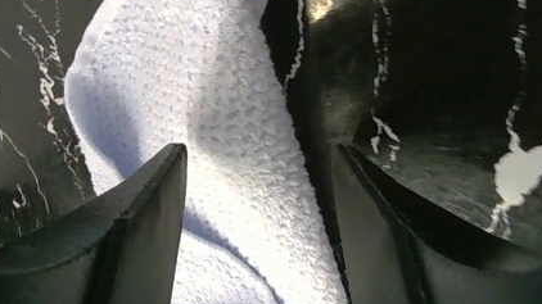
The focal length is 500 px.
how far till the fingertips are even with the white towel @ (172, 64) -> about 2.5 centimetres
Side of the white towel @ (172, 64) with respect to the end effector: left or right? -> left
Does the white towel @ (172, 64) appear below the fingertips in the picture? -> no
